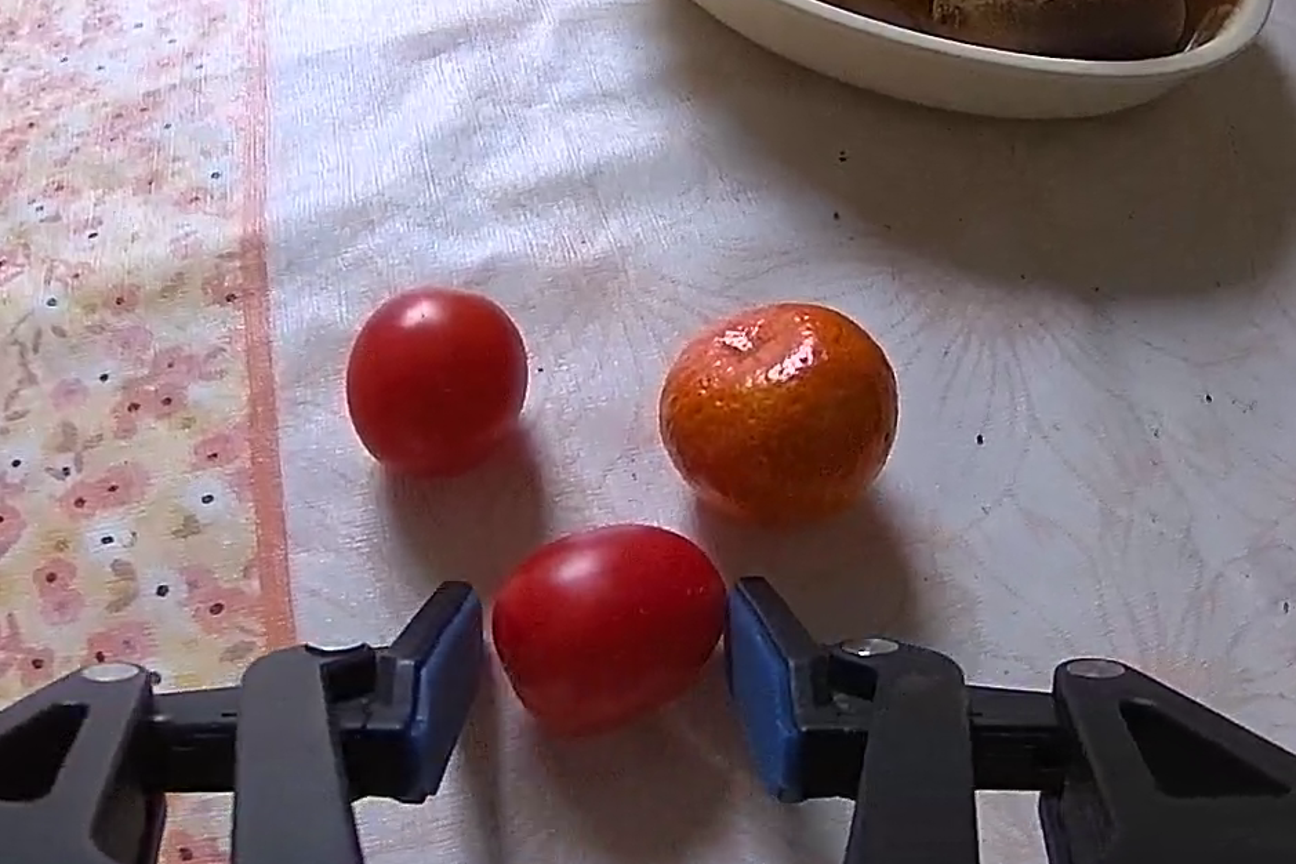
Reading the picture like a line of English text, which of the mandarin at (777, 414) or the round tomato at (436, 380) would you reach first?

The round tomato

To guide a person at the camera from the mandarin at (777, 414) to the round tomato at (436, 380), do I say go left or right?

Left

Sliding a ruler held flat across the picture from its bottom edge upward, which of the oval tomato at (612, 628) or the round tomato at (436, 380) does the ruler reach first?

The oval tomato

